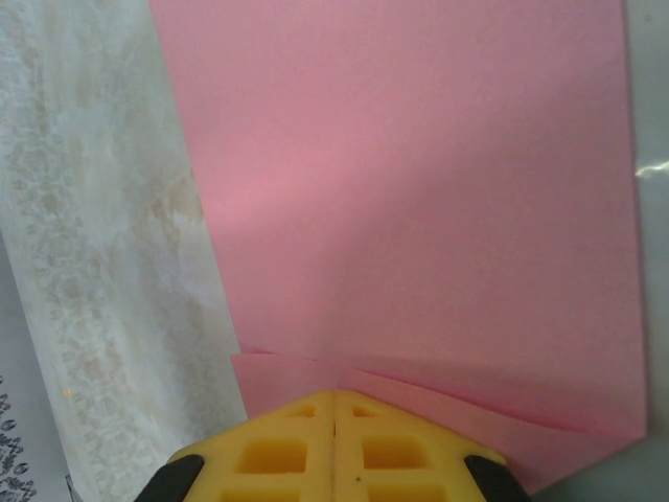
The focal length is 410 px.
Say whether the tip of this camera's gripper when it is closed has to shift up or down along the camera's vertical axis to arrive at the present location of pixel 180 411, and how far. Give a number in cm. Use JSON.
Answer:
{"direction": "down", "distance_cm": 3.0}

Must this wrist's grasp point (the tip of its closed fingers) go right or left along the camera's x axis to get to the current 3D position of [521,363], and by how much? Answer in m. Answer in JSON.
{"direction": "right", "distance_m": 0.028}

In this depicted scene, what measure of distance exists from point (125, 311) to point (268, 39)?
155 mm

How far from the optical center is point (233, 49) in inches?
3.76

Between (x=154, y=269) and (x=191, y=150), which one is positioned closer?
(x=191, y=150)

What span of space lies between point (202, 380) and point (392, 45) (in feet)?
0.417

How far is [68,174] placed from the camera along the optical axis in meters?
0.215

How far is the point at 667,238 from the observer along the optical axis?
0.047m

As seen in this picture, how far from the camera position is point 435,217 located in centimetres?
6.8

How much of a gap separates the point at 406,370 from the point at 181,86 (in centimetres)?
9.7

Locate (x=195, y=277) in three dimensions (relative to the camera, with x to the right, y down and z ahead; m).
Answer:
(-0.045, 0.007, 0.134)

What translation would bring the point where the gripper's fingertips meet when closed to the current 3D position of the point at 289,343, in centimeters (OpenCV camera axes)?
(-1.2, -1.3, 1.2)

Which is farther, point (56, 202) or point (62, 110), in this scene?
point (56, 202)

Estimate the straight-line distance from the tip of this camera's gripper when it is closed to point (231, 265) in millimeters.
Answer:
50

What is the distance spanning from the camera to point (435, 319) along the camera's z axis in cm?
7.2

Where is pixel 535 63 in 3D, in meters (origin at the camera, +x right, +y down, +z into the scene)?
(0.026, -0.025, 0.053)

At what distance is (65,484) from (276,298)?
0.621 metres

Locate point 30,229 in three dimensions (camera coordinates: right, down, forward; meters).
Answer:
(-0.243, -0.021, 0.325)

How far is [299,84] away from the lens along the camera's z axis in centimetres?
8.3

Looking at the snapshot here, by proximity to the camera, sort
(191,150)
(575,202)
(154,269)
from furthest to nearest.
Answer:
1. (154,269)
2. (191,150)
3. (575,202)

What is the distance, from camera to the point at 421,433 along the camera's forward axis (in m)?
0.070

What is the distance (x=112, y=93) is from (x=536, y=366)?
6.42 inches

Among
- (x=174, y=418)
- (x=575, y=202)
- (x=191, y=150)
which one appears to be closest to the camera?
(x=575, y=202)

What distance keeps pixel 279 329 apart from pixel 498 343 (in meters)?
0.059

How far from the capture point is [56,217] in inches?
9.95

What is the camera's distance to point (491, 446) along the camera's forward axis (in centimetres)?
6.7

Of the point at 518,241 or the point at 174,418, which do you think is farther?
the point at 174,418
